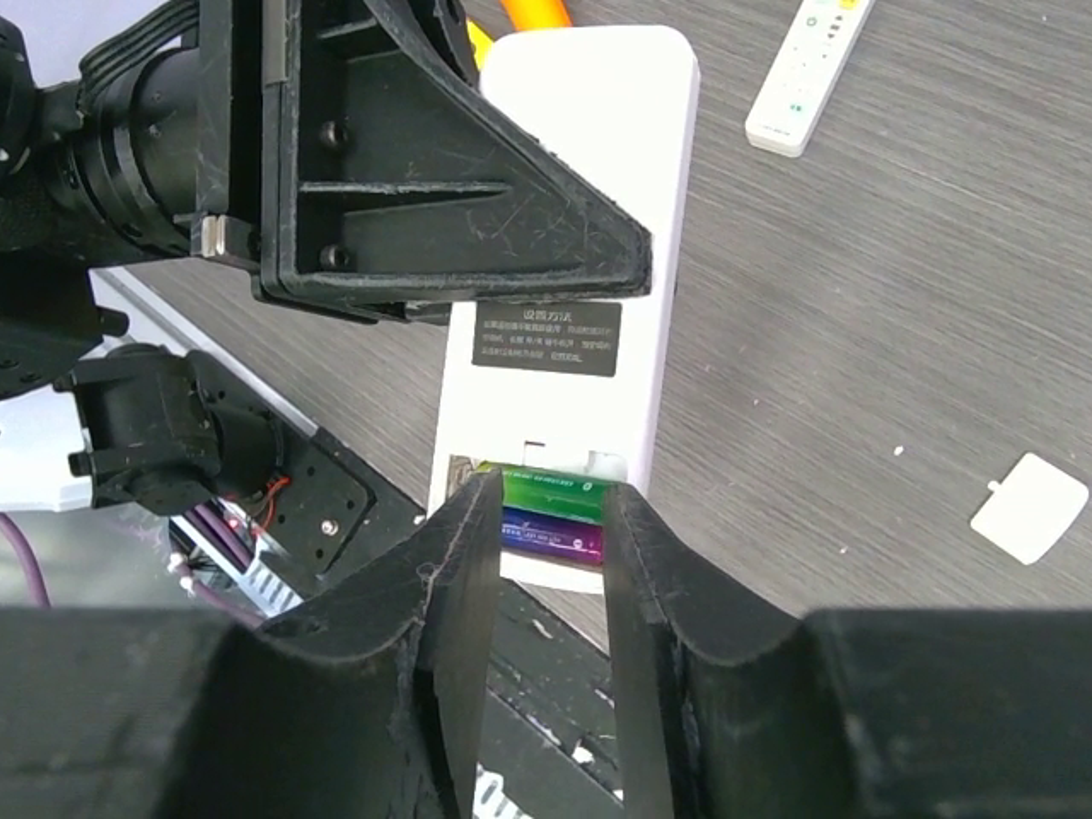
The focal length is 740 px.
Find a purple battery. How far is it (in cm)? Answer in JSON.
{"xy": [546, 536], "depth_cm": 17.4}
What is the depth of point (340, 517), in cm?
49.4
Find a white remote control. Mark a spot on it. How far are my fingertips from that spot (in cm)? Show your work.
Where the fingertips would meet: pixel (548, 495), depth ≈ 14.9 cm
White remote control: pixel (778, 101), depth ≈ 42.7 cm
Ahead = object depth − fingertip depth = 42.7 − 14.9 = 27.8 cm
Right of the fingertips ≈ 12.8 cm
Down from the fingertips ≈ -19.8 cm
Total distance = √(ahead² + right² + down²) = √(27.8² + 12.8² + (-19.8)²) = 36.5 cm
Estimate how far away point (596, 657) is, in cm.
43.7
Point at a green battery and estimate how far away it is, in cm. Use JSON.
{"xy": [562, 495], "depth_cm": 17.2}
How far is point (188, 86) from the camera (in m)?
0.188
